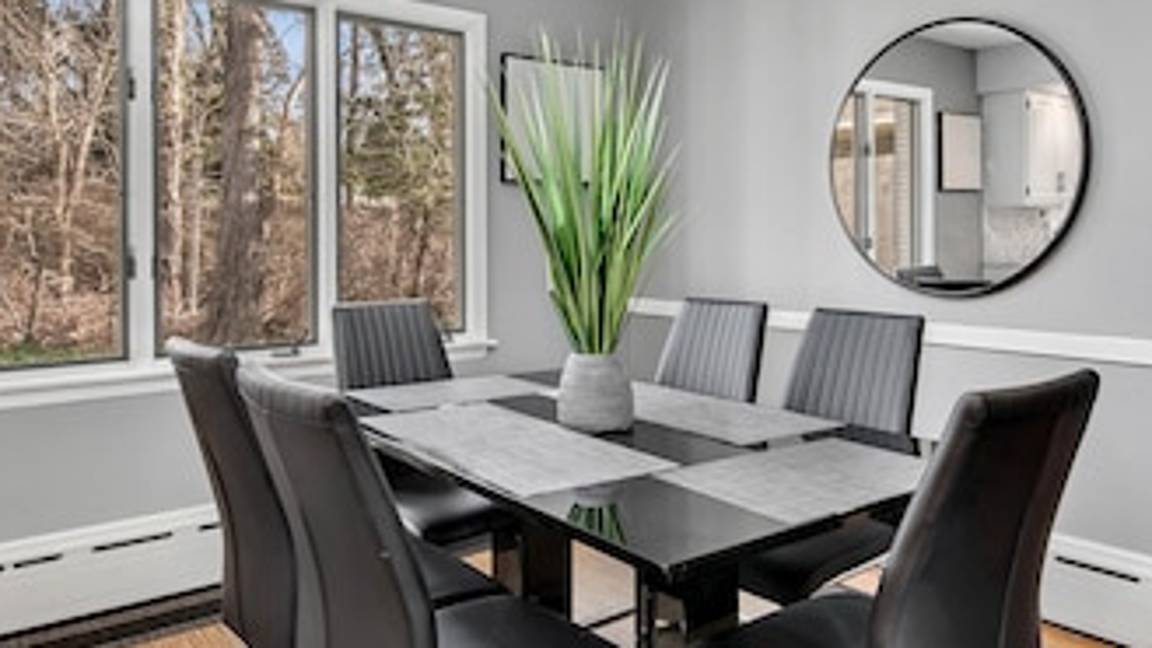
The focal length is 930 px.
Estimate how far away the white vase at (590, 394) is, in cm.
229.9
